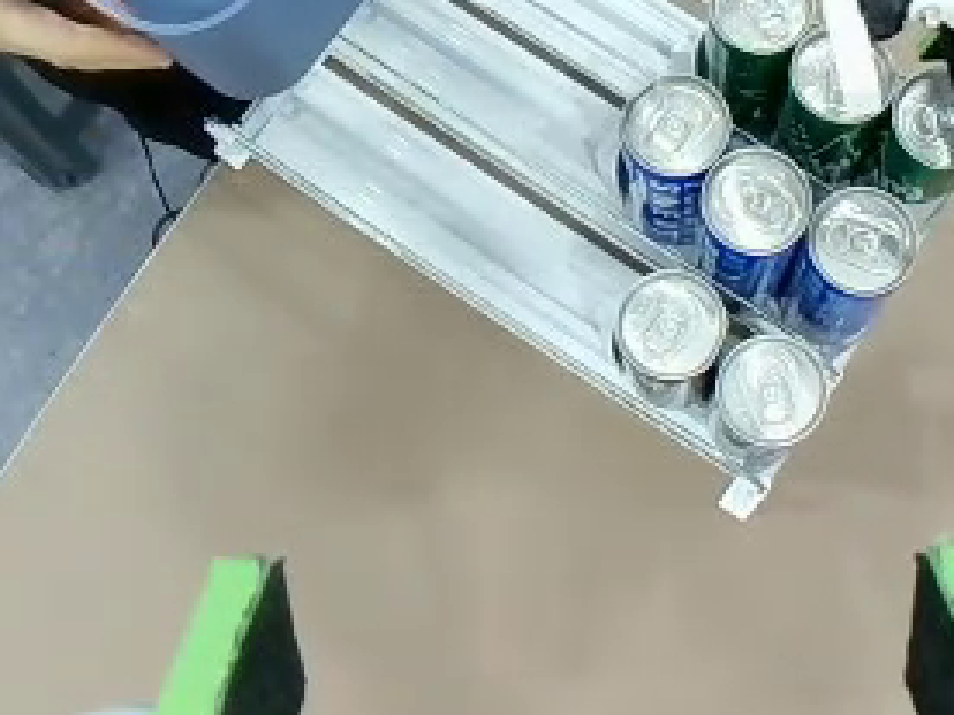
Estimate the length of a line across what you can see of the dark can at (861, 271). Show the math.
True size ≈ 4.6 cm
Edges: (801, 252), (897, 283)
Size in pixels = sqrt((897 - 801)^2 + (283 - 252)^2) = 101 px
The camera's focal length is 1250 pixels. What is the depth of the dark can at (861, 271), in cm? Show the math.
Distance = focal length * true size / size in pixels = 1250 * 4.6 / 101 = 56.9 cm
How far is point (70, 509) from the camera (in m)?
0.675
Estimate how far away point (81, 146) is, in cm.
166.3
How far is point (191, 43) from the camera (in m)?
0.461
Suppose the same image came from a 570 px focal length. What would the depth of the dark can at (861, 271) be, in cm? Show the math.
Distance = focal length * true size / size in pixels = 570 * 4.6 / 101 = 26.0 cm
